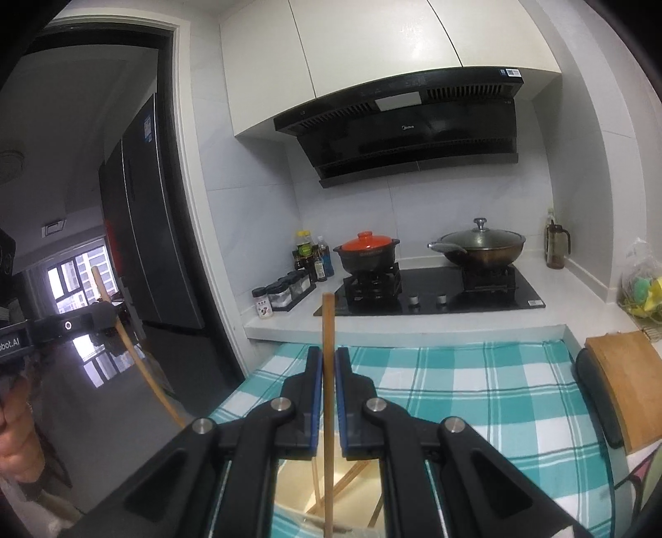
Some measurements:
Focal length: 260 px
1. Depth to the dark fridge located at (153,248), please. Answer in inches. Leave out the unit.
36.2
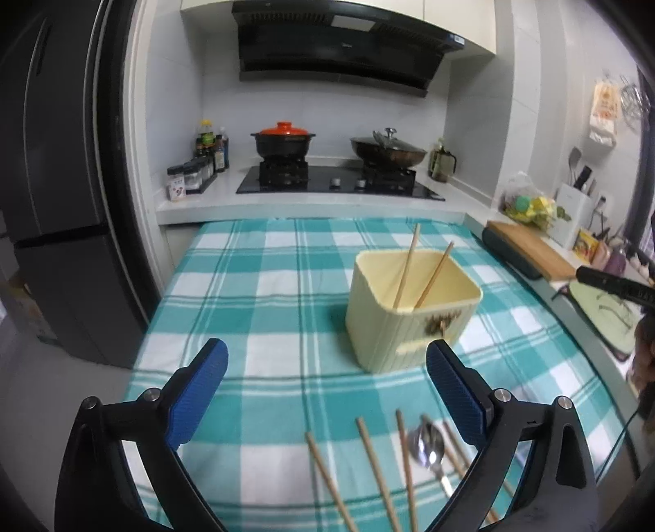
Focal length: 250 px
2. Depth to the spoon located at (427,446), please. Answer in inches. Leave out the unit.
8.6
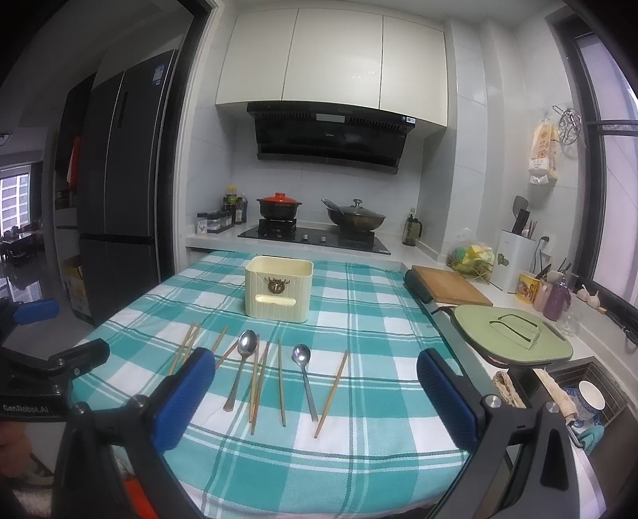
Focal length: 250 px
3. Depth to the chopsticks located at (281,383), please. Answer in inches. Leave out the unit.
15.4
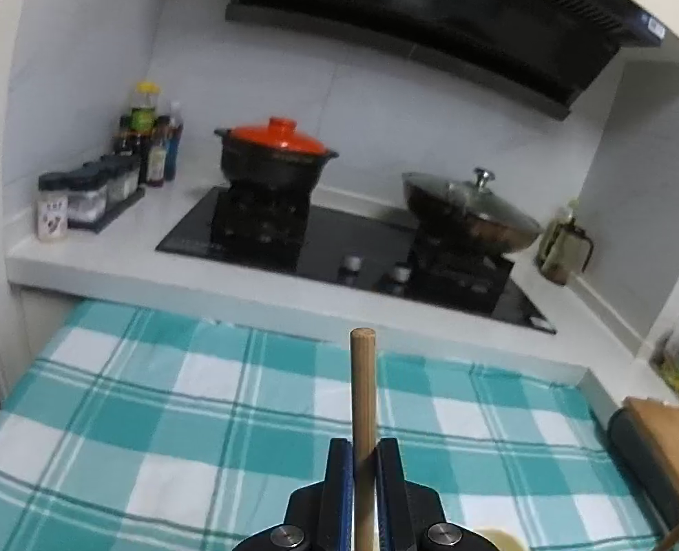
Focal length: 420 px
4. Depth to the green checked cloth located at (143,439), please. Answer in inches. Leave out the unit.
15.1
